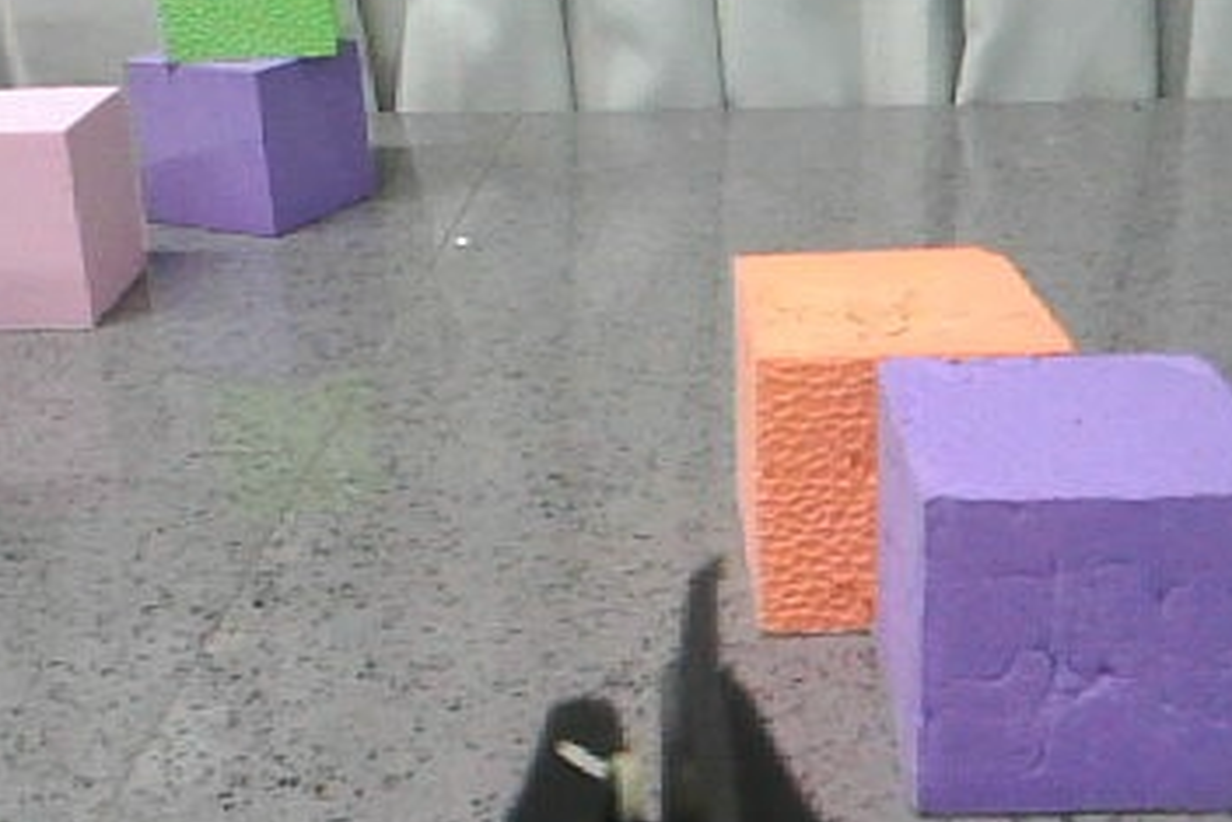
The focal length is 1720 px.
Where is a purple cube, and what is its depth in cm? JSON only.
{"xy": [1097, 515], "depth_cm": 26.4}
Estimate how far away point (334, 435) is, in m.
0.442
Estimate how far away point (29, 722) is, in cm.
32.2
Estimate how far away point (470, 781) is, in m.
0.299
